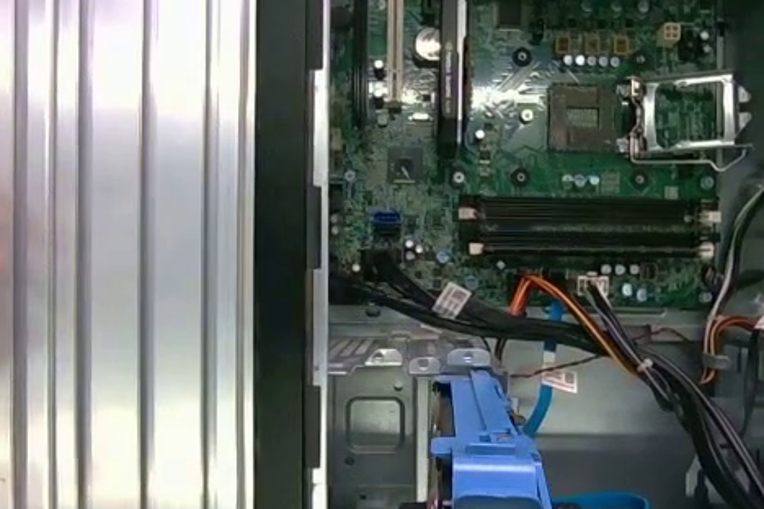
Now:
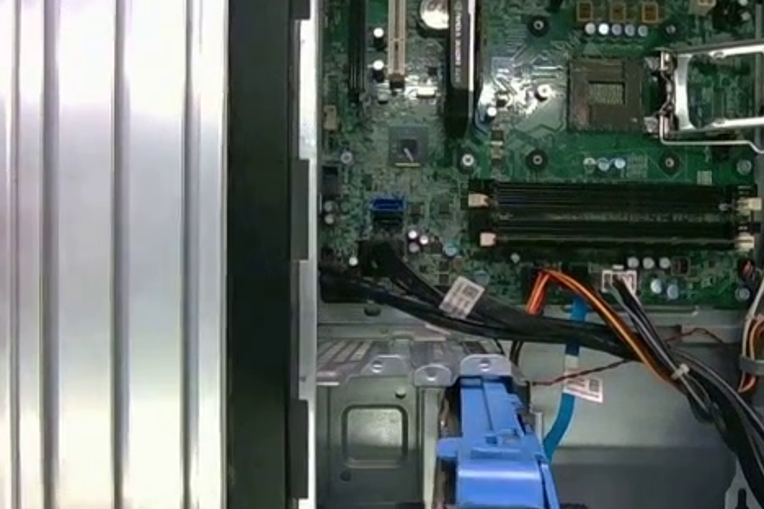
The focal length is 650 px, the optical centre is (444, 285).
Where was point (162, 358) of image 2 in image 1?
[184, 354]
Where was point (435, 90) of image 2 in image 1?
[429, 115]
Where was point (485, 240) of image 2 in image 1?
[474, 249]
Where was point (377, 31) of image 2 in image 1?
[378, 63]
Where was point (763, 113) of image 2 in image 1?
[722, 135]
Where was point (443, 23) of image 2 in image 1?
[435, 55]
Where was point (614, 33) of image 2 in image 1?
[589, 64]
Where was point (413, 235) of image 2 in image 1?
[410, 244]
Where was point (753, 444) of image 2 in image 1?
[705, 429]
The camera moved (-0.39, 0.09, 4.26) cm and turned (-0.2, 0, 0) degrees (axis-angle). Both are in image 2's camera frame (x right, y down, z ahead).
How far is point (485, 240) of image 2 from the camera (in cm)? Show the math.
Same point in image 1: (474, 249)
Lens distortion: small
Corrected for the turn = (474, 249) rotated by (0.2, 0, 0) degrees = (474, 247)
Parallax in x = 474 − 485 = -11 px
Pixels from centre = 474 − 444 = 30 px
Depth = (focal length × move right − pixels from centre × move ahead) ÷ parallax = (650 × (-0.39) − 30 × 4.26) ÷ (-11) = (-253.5 − 127.8) ÷ (-11) = -381.3 ÷ (-11) = 34.7 cm
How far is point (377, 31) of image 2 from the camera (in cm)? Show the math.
Same point in image 1: (378, 63)
Lens distortion: small
Corrected for the turn = (378, 63) rotated by (0.2, 0, 0) degrees = (378, 60)
Parallax in y = 60 − 31 = 29 px
Pixels from centre = 60 − 285 = -225 px
Depth = (focal length × move down − pixels from centre × move ahead) ÷ parallax = (650 × 0.09 − (-225) × 4.26) ÷ 29 = (58.5 − (-958.5)) ÷ 29 = 1017 ÷ 29 = 35.1 cm
